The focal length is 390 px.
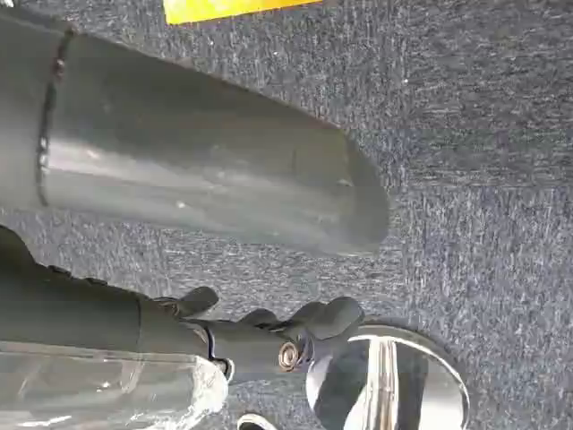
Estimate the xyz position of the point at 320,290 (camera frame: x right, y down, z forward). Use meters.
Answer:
(0.062, 0.140, 0.723)

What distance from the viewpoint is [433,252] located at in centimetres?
64.7

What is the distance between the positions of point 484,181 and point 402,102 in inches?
6.64

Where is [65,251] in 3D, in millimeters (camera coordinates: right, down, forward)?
(-503, 83, 843)

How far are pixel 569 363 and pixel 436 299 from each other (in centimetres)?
23.0

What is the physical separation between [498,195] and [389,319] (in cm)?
27.7

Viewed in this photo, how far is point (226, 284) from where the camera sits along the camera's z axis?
769 millimetres

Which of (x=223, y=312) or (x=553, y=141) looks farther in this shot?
(x=223, y=312)

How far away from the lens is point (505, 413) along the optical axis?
0.720 m

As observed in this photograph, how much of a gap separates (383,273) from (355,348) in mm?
157

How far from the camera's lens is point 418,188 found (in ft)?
2.023

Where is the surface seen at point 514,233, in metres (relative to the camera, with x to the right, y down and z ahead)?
(0.343, 0.028, 0.608)

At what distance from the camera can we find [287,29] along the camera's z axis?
1.898 feet

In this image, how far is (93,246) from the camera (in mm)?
819

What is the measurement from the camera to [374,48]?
562mm

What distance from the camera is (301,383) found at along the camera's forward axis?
0.811 meters

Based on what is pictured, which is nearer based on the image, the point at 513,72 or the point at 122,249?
the point at 513,72

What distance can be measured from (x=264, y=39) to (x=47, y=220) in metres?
0.617

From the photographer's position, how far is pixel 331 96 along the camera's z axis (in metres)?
0.598

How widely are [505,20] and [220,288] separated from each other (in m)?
0.630
